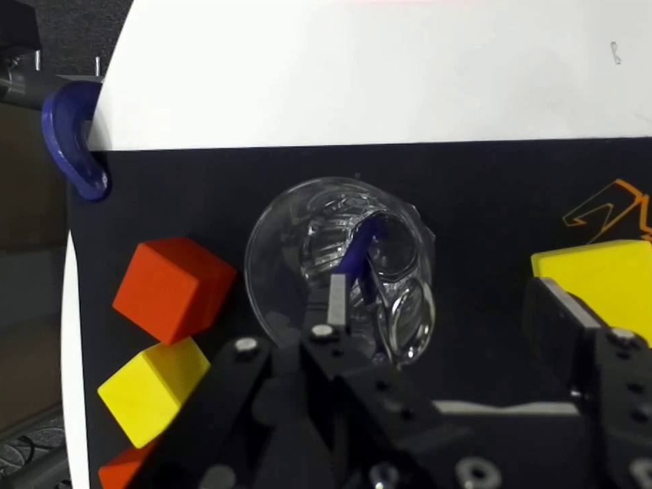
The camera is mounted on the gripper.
- What is the direct line distance between the point at column 108, row 168 and the point at column 490, row 382?
A. 0.689 metres B. 0.314 metres
- B
- How far is the point at column 618, row 130 from the yellow cube at column 606, row 284?
A. 0.044 metres B. 0.020 metres C. 0.096 metres
- C
- delta depth the point at column 342, row 53 vs the yellow cube at column 606, row 284?
A. 0.083 metres B. 0.148 metres
- A
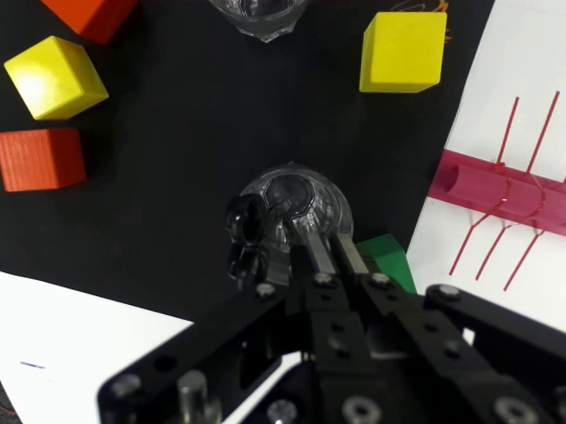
- What is the direct line distance between the point at column 543, row 138 and the point at column 443, row 117?
A. 0.042 metres B. 0.087 metres
- B
- How far is the point at column 447, row 250 from the point at column 326, row 404?
A. 0.350 metres B. 0.625 metres
- A
- delta depth the point at column 92, row 291 vs the point at column 326, row 404?
A. 0.330 metres B. 0.575 metres
- A
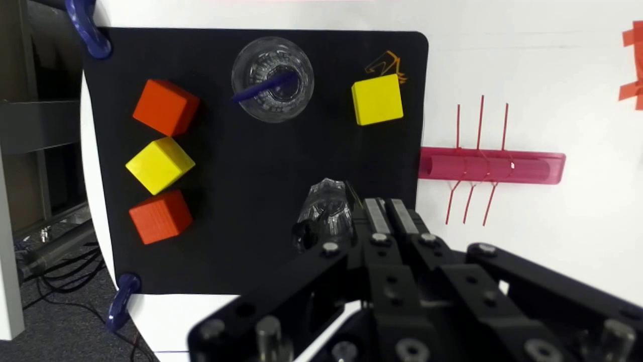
- What is the direct line distance between the yellow cube at column 378, row 100 and the black mat at column 235, row 161?
A. 0.204 metres B. 0.346 metres
- A
- How far is the point at column 204, row 217 from the point at column 254, row 17?
A. 0.170 metres B. 0.273 metres C. 0.705 metres D. 0.439 metres
- B
- delta depth the black mat at column 235, row 161 vs the yellow cube at column 378, row 100?
A. 0.115 metres B. 0.072 metres C. 0.046 metres D. 0.181 metres
- B
